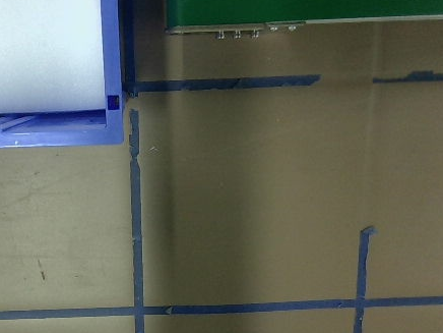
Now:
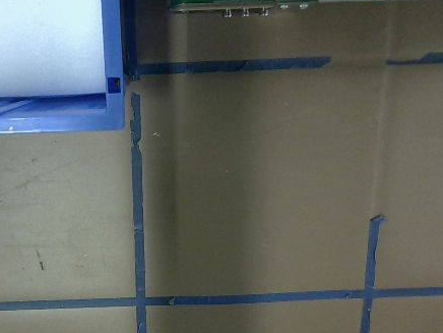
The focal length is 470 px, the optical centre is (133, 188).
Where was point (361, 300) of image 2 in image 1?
[353, 310]
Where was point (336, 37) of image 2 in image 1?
[325, 56]
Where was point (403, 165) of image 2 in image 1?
[391, 178]
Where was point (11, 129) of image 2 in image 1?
[16, 144]
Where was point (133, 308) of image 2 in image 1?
[132, 317]
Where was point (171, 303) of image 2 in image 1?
[168, 313]
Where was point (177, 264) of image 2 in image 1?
[174, 274]
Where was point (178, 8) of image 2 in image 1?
[174, 30]
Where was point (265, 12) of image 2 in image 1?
[256, 34]
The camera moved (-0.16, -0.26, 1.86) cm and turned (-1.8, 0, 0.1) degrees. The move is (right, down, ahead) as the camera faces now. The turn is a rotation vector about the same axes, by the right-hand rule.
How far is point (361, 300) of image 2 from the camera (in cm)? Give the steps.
In image 1: (353, 310)
Lens distortion: small
Without the rotation = (353, 310) rotated by (1.8, 0, -0.1) degrees = (352, 294)
Parallax in x = 352 - 361 = -9 px, too small to triangulate
Depth by eye ≈ 49.4 cm
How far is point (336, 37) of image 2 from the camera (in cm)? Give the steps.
In image 1: (325, 56)
Lens distortion: small
Without the rotation = (325, 56) rotated by (1.8, 0, -0.1) degrees = (327, 40)
Parallax in x = 327 - 336 = -9 px, too small to triangulate
Depth by eye ≈ 42.9 cm
